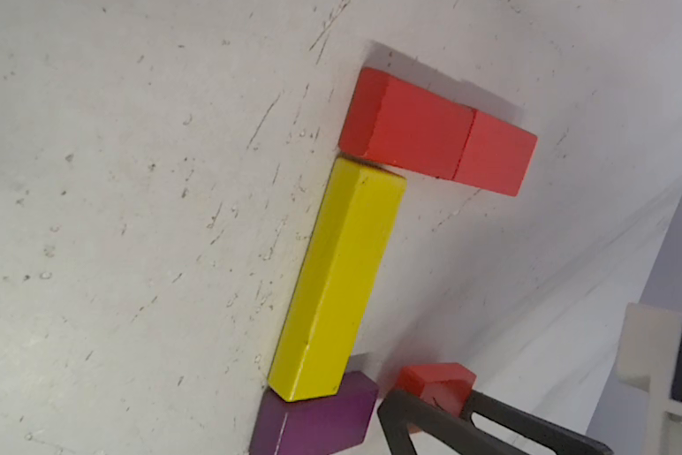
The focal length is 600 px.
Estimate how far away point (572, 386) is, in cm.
50.0
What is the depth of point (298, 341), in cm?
22.8
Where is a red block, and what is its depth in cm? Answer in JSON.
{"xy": [405, 128], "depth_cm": 21.9}
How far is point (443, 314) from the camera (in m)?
0.313
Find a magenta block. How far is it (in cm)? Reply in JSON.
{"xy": [306, 430], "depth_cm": 24.2}
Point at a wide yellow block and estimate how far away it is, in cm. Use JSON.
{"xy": [365, 191], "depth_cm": 21.8}
